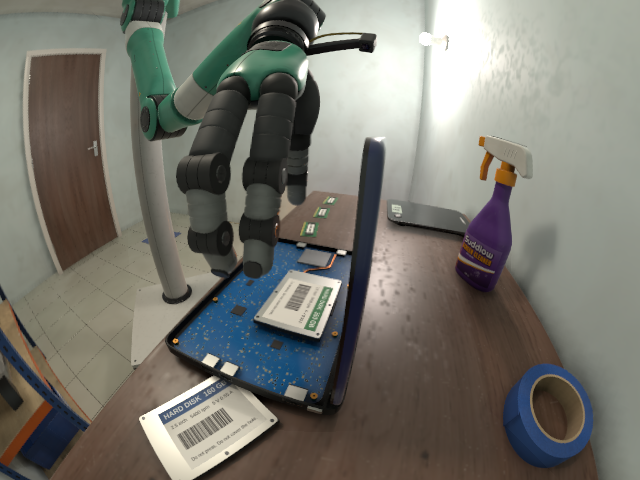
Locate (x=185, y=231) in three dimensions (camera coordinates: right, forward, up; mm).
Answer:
(-1399, 2276, 88)

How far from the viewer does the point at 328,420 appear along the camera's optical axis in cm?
15.8

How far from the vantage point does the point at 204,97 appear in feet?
1.032

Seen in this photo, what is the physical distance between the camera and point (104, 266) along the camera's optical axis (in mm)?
1569

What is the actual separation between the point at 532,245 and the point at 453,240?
185 mm

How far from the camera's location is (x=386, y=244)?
44.1 cm

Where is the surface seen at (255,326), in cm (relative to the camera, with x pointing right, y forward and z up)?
(-6.6, 23.2, -8.8)

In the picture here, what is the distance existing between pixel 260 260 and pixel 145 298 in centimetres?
117.3

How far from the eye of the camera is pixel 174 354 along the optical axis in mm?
186

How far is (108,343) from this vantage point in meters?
0.940

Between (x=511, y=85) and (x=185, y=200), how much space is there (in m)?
3.050

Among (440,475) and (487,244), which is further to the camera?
(487,244)

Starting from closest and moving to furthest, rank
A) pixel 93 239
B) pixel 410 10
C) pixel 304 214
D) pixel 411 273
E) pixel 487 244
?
1. pixel 487 244
2. pixel 411 273
3. pixel 304 214
4. pixel 410 10
5. pixel 93 239

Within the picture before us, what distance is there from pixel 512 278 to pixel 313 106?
432 mm

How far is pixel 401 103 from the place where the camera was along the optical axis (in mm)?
1667

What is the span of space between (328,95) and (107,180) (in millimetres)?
2326

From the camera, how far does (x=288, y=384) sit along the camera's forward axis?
175 millimetres

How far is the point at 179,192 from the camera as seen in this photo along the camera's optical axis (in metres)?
2.580

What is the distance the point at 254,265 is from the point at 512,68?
0.645 m

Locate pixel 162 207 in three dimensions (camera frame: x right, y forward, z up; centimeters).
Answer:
(-60.3, 79.5, 12.4)

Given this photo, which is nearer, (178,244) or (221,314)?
(221,314)

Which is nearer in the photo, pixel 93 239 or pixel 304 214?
pixel 304 214

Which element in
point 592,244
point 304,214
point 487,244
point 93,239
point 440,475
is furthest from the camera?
point 93,239
